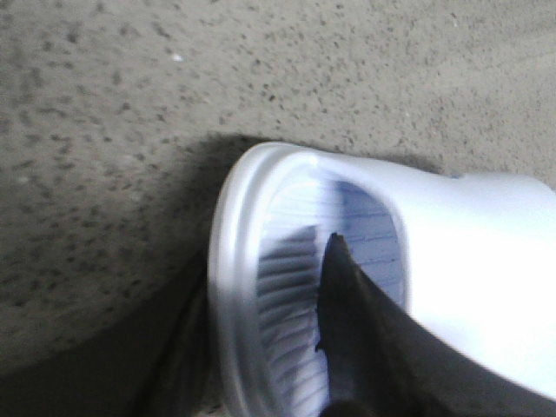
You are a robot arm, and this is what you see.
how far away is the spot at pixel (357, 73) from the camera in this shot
approximately 178 mm
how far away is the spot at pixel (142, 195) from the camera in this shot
approximately 118 mm
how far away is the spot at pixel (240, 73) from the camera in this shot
approximately 140 mm
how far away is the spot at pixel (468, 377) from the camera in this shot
approximately 67 mm
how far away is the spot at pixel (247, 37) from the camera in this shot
approximately 143 mm
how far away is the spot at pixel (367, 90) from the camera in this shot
approximately 181 mm
